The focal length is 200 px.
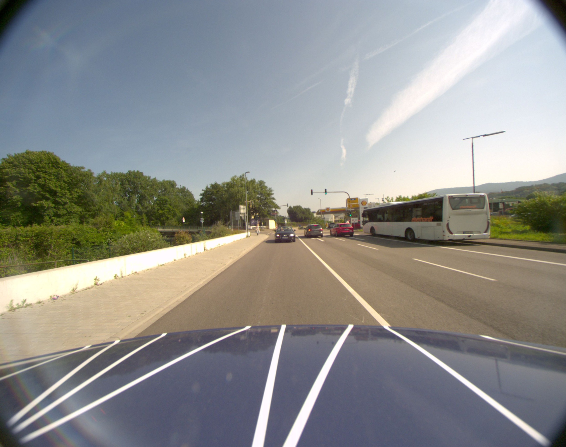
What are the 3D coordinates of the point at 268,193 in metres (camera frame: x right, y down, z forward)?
(-4.95, -9.96, 61.15)

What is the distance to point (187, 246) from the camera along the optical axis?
38.7 ft

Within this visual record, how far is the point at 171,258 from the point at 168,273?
5.62ft

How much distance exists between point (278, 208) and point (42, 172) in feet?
169

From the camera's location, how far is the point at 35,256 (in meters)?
15.7

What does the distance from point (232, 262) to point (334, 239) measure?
42.6 feet

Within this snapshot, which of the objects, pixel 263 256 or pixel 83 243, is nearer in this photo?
pixel 263 256

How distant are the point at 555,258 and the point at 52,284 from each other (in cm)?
1613

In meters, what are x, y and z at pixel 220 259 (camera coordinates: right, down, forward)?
(-3.07, 1.61, 9.52)

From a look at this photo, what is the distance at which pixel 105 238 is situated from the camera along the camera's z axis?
2278 cm

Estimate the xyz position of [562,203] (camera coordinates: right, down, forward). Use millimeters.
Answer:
(17111, -1351, 12202)

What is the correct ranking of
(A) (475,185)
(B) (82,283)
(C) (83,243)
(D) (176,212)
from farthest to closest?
(D) (176,212) → (A) (475,185) → (C) (83,243) → (B) (82,283)

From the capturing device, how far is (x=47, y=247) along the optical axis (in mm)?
16819

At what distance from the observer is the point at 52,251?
53.7 ft

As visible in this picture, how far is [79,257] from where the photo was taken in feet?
63.1

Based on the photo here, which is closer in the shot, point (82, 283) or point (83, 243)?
point (82, 283)

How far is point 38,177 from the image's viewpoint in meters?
39.1

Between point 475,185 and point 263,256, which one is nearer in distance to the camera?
point 263,256

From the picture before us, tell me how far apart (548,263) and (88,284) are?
14.7m

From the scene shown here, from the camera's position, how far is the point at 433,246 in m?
12.4

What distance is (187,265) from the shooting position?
27.2 ft

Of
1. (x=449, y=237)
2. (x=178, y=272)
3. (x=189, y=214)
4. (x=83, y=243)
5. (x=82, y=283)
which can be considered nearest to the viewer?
(x=82, y=283)

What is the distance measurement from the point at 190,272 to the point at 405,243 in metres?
13.8
